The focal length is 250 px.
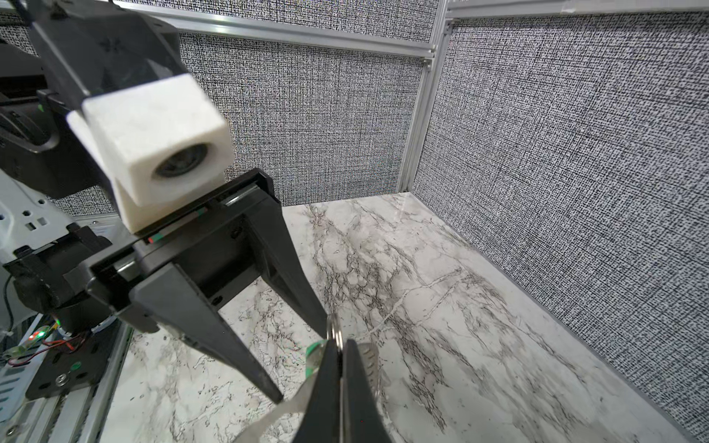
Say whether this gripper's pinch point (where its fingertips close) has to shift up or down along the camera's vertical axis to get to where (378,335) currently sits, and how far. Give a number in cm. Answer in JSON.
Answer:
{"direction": "down", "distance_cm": 14.2}

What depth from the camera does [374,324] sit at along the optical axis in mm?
429

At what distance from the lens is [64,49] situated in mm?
65

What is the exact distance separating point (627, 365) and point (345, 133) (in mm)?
734

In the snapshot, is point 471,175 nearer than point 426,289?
No

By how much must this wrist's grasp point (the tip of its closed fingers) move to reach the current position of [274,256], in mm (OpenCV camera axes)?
(-37, -28, 43)

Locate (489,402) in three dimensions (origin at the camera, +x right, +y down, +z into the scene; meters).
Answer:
(0.204, 0.250, 0.347)

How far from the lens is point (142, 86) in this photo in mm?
70

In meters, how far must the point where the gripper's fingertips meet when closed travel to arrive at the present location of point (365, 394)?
0.029

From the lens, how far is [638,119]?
0.378 meters

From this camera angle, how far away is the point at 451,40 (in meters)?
0.667

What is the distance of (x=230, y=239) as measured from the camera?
0.478 ft

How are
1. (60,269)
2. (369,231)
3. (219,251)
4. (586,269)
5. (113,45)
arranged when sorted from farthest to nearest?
1. (369,231)
2. (586,269)
3. (60,269)
4. (219,251)
5. (113,45)

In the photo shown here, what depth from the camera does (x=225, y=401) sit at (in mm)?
319

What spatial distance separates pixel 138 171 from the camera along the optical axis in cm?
7.1

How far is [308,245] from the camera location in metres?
0.579

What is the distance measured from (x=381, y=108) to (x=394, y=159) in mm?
174

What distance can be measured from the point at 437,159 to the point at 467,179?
123mm

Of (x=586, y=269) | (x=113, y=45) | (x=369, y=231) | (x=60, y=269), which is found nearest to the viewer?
(x=113, y=45)

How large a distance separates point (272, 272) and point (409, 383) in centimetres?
30.9

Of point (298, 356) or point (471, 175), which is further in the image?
point (471, 175)

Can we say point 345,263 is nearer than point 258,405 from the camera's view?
No

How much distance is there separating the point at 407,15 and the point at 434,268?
601 mm

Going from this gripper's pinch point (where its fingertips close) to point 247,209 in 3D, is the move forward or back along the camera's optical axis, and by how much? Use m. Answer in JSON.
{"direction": "forward", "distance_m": 0.048}

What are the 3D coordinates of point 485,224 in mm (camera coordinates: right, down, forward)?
(365, 30, 641)

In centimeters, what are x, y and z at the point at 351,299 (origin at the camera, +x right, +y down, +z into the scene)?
(1.4, 15.4, 46.7)

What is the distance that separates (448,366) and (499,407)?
0.241ft
